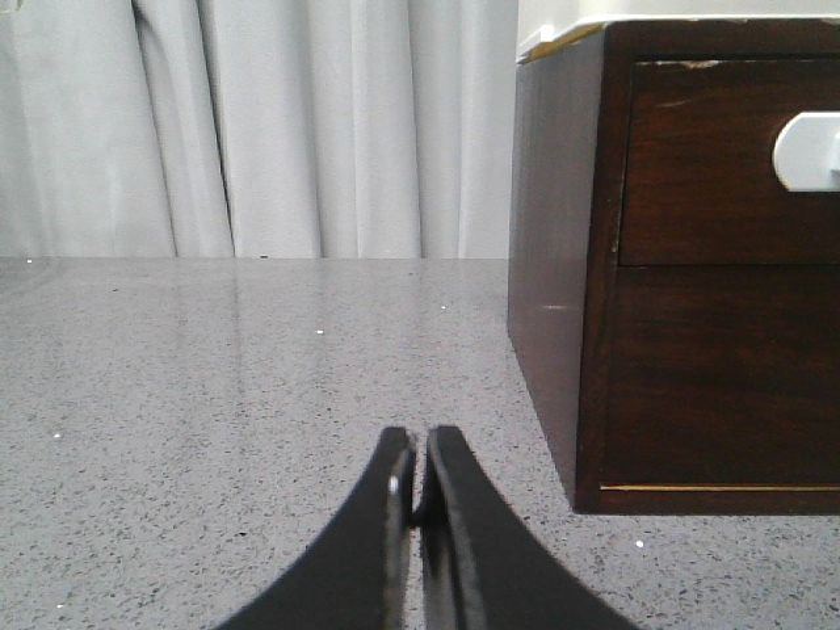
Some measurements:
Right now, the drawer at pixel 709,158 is 19.6 centimetres from the gripper tips.
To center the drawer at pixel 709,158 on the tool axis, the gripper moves 11.5 centimetres right and 3.1 centimetres up.
